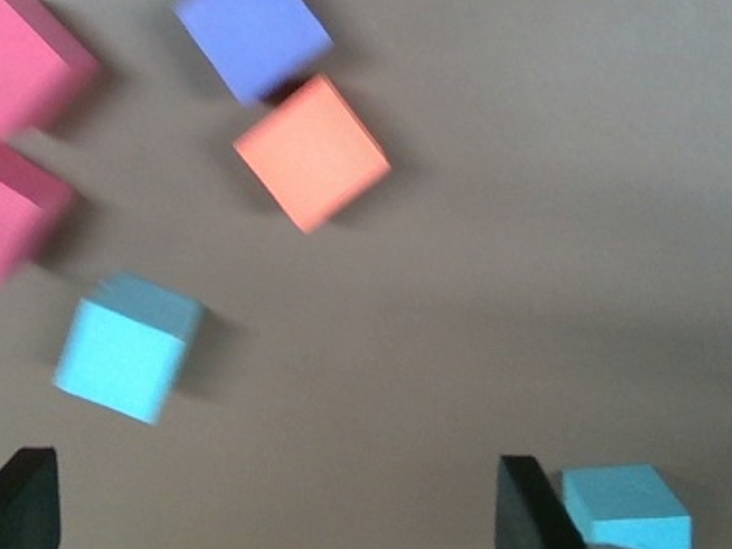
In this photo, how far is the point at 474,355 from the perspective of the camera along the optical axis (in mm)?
509

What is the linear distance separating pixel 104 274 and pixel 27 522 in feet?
1.21

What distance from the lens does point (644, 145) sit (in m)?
0.47

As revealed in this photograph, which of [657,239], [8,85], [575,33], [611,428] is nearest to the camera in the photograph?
[8,85]

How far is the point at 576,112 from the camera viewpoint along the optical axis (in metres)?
0.47

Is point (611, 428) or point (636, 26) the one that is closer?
point (636, 26)

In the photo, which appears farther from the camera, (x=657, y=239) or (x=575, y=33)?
(x=657, y=239)

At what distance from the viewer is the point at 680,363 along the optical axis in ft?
1.69

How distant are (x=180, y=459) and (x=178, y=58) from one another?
0.27 metres

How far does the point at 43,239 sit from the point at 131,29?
148 mm

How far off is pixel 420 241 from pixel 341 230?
51 mm

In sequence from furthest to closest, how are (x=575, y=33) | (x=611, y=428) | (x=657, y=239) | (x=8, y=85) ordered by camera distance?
1. (x=611, y=428)
2. (x=657, y=239)
3. (x=575, y=33)
4. (x=8, y=85)

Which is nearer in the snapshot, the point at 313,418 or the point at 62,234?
the point at 62,234

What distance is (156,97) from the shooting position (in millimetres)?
454

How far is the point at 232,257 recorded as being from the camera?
0.48m

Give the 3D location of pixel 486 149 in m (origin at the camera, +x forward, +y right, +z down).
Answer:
(0.470, 0.075, -0.079)

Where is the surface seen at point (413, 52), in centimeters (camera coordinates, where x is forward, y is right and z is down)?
(45.1, 2.9, -13.6)

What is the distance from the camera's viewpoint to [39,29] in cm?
39.4

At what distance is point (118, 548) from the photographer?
54.2 centimetres

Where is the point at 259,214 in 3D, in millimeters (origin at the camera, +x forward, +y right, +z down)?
(477, -69, -39)

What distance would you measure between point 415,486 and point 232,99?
293 mm

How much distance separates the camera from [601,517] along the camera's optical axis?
1.583 ft

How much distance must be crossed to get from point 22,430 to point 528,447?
35.0cm
